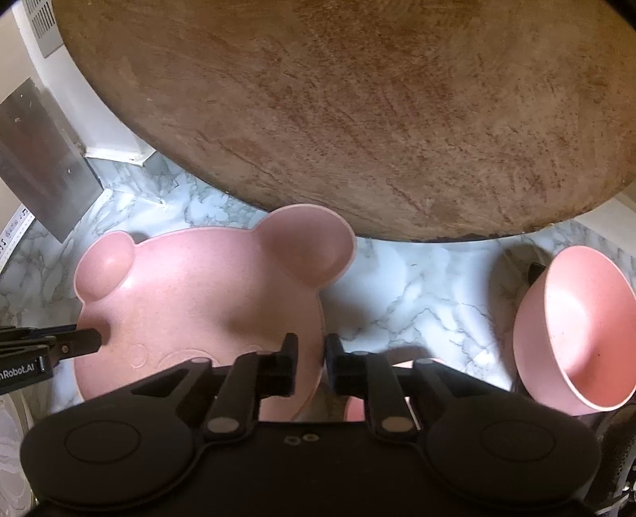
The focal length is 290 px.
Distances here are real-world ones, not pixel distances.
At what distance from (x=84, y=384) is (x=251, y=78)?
8.52 inches

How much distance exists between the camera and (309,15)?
0.092m

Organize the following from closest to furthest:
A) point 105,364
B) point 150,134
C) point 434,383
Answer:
point 434,383, point 105,364, point 150,134

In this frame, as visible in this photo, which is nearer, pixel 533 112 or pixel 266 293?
pixel 533 112

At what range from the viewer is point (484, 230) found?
0.577 ft

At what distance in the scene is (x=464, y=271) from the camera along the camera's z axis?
21.2 centimetres

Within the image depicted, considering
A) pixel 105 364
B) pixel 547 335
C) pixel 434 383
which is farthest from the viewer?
pixel 105 364

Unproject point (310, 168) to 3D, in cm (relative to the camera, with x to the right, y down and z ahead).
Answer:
(-0.1, -6.5, 18.2)

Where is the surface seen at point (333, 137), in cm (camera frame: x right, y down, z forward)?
(1.2, -7.5, 15.4)

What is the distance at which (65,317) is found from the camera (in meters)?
0.222

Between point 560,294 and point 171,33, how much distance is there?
0.305 meters

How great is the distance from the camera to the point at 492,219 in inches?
6.48

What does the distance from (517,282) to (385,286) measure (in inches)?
4.57

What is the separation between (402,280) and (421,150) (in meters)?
0.102

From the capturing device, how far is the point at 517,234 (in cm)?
16.4

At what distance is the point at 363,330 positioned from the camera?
19.8 cm

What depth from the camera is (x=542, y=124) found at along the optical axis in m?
0.095

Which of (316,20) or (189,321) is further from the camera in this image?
(189,321)

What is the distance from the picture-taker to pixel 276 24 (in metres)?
0.099

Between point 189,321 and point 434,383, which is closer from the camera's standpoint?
point 434,383

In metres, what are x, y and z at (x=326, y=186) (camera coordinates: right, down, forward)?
(0.010, -0.056, 0.193)

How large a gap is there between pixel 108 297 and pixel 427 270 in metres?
0.262

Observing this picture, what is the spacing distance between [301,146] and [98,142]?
26.1cm
